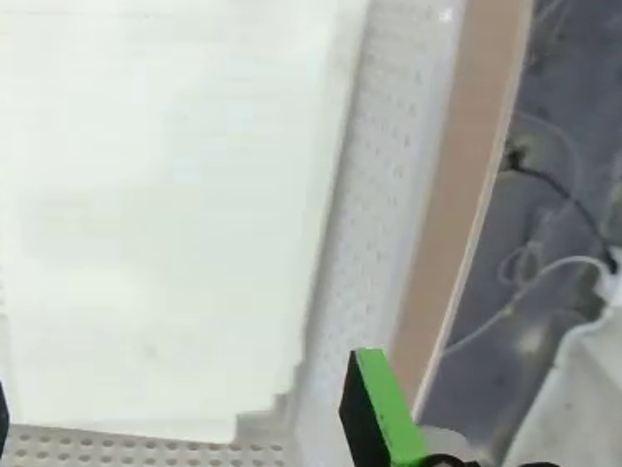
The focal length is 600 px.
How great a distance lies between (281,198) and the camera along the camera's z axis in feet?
0.92

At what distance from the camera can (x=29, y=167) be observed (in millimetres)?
236

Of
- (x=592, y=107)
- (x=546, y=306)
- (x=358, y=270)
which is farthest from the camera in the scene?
(x=546, y=306)

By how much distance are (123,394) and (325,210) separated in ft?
0.47

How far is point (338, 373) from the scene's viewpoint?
0.919ft

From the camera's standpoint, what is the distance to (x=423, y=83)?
21.2cm

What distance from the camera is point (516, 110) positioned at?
1265 millimetres

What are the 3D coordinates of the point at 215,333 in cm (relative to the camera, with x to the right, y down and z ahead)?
(-4.8, 5.1, 30.1)

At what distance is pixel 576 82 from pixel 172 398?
1.24 m

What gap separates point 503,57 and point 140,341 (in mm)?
229

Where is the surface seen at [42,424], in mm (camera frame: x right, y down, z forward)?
(-145, 107, 300)

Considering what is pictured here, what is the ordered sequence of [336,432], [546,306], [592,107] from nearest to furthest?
[336,432]
[592,107]
[546,306]

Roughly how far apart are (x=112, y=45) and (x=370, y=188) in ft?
0.40

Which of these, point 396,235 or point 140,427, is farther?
point 140,427

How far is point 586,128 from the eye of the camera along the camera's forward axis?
1.31 m

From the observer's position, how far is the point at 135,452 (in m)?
0.31

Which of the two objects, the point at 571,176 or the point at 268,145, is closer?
the point at 268,145

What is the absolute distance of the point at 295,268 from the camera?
29.7cm

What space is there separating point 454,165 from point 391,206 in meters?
0.08

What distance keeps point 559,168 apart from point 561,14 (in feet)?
1.16

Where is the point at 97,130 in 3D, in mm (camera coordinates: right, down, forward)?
(-90, -44, 244)

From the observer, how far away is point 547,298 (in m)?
1.48

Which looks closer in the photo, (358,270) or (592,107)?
(358,270)
